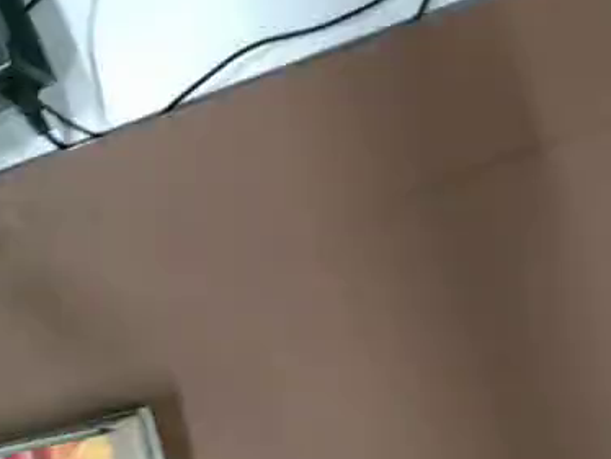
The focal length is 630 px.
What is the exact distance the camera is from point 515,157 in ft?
1.684

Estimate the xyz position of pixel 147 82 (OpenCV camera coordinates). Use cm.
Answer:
(-14.1, -13.3, 60.7)

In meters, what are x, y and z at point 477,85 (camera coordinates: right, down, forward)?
(0.146, -0.122, 0.527)

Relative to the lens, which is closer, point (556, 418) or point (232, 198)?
point (556, 418)

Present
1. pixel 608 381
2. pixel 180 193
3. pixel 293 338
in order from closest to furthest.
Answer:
pixel 608 381 → pixel 293 338 → pixel 180 193

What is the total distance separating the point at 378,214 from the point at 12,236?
0.342 m

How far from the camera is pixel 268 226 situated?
0.562 m

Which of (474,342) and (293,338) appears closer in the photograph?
(474,342)

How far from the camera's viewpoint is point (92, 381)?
1.940 feet

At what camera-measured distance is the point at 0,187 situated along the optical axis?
2.073 ft

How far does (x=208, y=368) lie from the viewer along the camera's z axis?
0.565 m

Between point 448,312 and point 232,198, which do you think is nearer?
point 448,312

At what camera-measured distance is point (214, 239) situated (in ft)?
1.882

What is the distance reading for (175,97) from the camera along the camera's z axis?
59.8 centimetres

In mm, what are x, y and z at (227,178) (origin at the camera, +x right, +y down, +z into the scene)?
(-67, -44, 576)

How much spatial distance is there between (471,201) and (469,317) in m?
0.097

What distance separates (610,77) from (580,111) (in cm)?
3.7

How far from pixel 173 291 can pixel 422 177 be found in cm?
24.1

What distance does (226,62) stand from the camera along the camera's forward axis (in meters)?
0.589

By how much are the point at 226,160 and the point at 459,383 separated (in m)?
0.280

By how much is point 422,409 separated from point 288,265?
16.7 centimetres

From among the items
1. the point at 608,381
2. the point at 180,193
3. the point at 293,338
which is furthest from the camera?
the point at 180,193

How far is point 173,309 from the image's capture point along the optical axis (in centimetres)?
57.8
